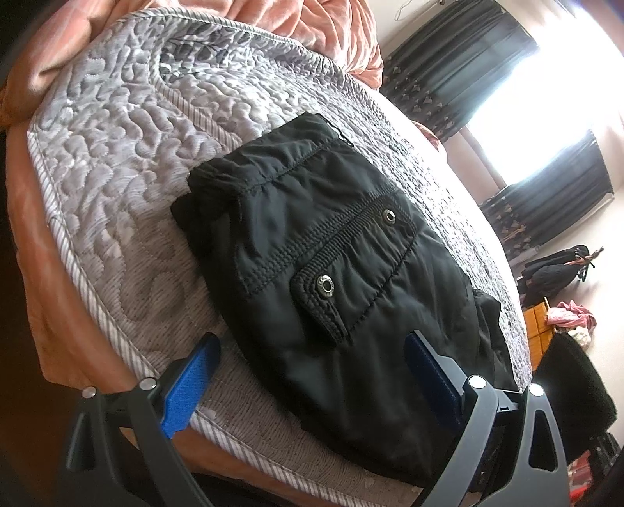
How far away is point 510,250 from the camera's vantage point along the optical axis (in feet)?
9.39

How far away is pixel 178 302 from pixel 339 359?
0.299 ft

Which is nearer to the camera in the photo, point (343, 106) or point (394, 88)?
point (343, 106)

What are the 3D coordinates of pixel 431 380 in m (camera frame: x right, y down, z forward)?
(0.050, 0.049, 0.083)

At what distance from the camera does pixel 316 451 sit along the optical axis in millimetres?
113

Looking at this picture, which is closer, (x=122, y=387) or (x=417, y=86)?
(x=122, y=387)

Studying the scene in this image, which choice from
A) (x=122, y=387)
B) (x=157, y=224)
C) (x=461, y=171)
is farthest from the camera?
(x=461, y=171)

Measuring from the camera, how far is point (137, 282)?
101 mm

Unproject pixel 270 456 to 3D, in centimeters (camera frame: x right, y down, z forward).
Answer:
(-2.2, 10.6, 9.9)

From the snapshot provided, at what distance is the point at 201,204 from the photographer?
0.11 m

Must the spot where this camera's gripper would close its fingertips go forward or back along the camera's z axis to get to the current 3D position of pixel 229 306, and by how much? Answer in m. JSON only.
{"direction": "back", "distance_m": 0.024}

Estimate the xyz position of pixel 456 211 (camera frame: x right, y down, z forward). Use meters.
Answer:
(0.399, -0.145, 0.560)

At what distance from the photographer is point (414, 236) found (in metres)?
0.18

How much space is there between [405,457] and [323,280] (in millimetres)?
135

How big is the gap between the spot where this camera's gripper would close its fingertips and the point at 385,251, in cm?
7.3

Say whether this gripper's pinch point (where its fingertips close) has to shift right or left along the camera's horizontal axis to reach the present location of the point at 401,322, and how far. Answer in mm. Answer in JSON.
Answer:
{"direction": "right", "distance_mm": 58}

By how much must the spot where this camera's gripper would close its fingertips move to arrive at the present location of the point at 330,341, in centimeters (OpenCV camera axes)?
(1.1, 0.5, -1.2)

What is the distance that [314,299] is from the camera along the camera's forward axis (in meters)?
0.12

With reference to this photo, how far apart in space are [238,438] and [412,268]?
0.525 ft

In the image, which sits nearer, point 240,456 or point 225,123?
point 240,456

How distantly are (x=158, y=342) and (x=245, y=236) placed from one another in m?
0.07

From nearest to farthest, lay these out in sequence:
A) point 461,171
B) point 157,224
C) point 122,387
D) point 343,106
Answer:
point 122,387
point 157,224
point 343,106
point 461,171

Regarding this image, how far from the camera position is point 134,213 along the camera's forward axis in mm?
112

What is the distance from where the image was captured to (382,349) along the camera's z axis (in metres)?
0.13

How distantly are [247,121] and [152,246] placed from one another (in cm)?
15.3

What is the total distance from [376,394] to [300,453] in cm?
5.7

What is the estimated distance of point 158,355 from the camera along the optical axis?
96 millimetres
